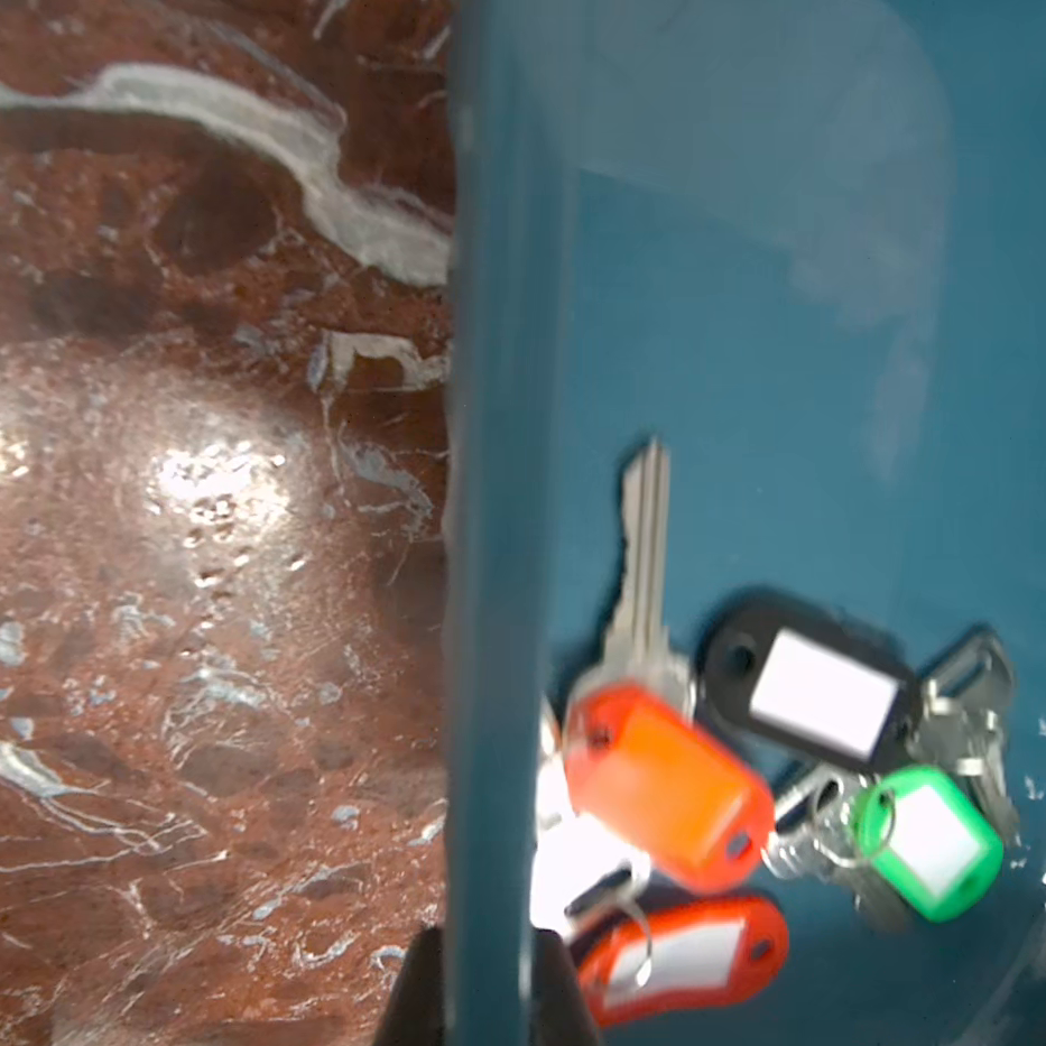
- Tell me if the black-tagged key at <801, 682> would slide into a 0.44 inches opening without touching the sides.
- no
- Judging from the image, how far is the black-tagged key at <801, 682> from the green-tagged key at <928, 841>? A rough figure will do.
- A string stretched from the black-tagged key at <801, 682> to the green-tagged key at <928, 841> would measure 2 inches.
- What's the camera depth reading for the green-tagged key at <928, 841>? A rough figure will do.
- In this image, the depth of the green-tagged key at <928, 841> is roughly 6 inches.
